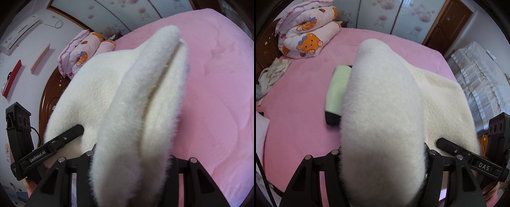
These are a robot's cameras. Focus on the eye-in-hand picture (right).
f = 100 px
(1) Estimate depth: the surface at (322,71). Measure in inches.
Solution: about 19.0 inches
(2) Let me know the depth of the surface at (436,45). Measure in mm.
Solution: about 2107 millimeters
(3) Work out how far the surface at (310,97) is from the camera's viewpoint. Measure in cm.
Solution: about 40.4 centimeters
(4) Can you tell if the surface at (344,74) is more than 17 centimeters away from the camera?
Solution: yes
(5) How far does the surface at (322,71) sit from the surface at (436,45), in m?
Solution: about 2.973 meters
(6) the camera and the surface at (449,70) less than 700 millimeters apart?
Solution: no
